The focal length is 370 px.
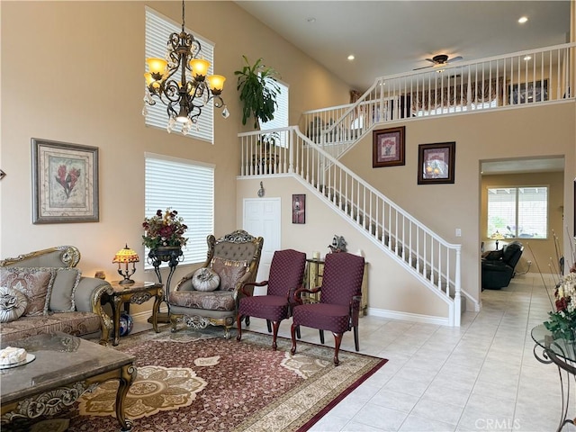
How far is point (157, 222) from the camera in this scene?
520cm

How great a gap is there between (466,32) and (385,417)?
8394mm

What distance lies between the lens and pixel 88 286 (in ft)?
13.2

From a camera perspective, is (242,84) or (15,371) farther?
(242,84)

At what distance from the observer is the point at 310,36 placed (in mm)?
8625

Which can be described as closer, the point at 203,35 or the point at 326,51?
the point at 203,35

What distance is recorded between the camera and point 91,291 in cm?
399

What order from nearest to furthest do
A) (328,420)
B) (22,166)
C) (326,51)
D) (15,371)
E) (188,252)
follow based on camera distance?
(15,371), (328,420), (22,166), (188,252), (326,51)

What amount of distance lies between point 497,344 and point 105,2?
6628 millimetres

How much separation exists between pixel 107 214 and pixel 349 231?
360 centimetres

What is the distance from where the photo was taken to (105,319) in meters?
3.96

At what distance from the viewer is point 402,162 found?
695cm

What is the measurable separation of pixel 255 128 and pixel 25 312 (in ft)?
17.0

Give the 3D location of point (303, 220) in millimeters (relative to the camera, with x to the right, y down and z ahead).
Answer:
(275, 71, 6496)

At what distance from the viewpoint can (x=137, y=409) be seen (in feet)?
9.34

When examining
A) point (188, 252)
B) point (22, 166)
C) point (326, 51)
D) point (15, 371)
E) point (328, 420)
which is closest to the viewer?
point (15, 371)

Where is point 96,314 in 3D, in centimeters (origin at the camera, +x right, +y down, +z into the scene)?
(-201, 104, 391)

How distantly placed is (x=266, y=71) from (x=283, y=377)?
19.4 ft

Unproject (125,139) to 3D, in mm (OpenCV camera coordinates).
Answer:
(-2305, -1092, 5270)

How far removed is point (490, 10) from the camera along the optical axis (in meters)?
7.26

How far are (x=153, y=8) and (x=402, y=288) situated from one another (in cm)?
568

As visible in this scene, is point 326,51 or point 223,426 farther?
point 326,51

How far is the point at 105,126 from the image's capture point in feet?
16.4
